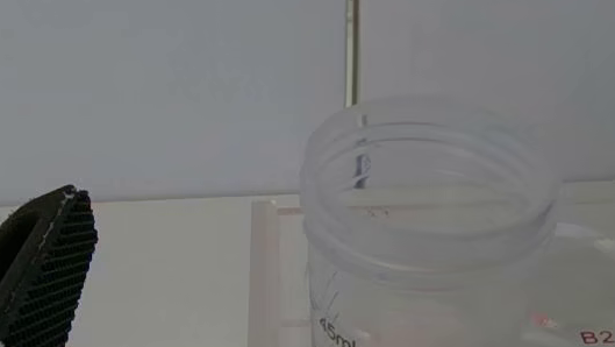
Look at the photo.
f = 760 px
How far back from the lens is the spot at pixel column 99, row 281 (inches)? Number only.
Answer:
9.8
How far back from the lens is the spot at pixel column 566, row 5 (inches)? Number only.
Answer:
9.7
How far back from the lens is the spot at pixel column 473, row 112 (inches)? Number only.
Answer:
10.5
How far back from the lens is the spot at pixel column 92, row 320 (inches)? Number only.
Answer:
9.2
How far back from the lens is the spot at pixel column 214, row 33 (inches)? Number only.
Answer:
9.7
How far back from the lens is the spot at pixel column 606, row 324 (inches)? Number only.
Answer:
8.0
